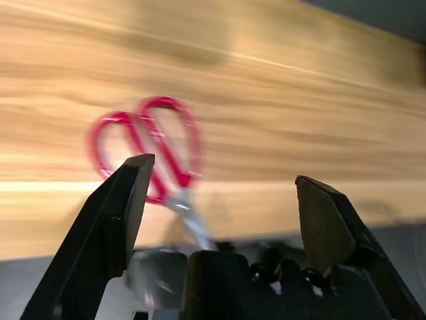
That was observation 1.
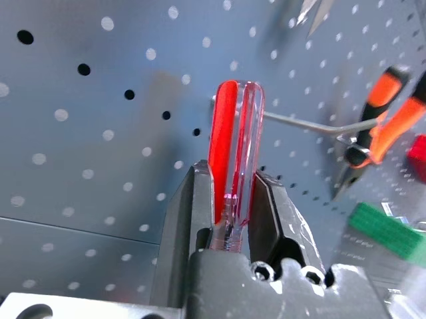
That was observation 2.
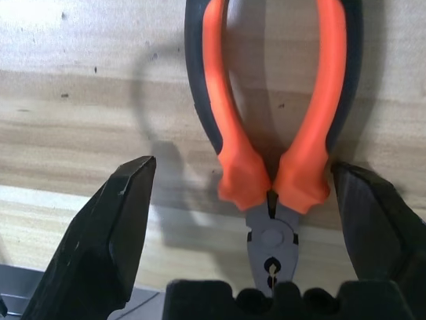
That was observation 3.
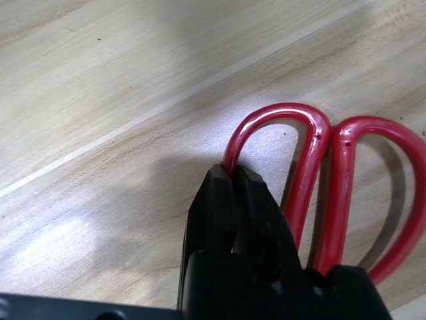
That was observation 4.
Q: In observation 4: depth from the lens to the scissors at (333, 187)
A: ~11.0 cm
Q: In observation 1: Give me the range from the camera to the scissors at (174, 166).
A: ~22.5 cm
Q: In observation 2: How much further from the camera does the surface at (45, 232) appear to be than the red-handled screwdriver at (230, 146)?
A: ~5.3 cm
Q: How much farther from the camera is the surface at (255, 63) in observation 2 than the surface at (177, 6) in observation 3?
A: 9.6 cm
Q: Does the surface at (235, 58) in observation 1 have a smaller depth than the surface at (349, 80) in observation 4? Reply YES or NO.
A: NO
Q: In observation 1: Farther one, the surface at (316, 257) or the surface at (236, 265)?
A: the surface at (316, 257)
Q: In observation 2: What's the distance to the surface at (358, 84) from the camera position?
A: ~27.8 cm
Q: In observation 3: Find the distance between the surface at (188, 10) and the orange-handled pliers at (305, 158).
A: ~6.3 cm
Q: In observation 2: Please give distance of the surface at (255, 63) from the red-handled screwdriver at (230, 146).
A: ~12.0 cm
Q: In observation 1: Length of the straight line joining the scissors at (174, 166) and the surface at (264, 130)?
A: ~9.7 cm
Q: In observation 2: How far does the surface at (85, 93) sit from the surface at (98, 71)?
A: ~1.5 cm
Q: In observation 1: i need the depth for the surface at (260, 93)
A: ~26.8 cm
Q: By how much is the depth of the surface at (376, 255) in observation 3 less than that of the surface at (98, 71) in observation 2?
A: 6.4 cm
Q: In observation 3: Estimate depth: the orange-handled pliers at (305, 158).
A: ~10.6 cm
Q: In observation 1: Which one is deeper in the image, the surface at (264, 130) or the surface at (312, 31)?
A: the surface at (312, 31)
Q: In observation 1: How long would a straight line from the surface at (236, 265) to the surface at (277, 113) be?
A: ~22.8 cm
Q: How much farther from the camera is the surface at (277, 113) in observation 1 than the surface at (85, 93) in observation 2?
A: 11.5 cm
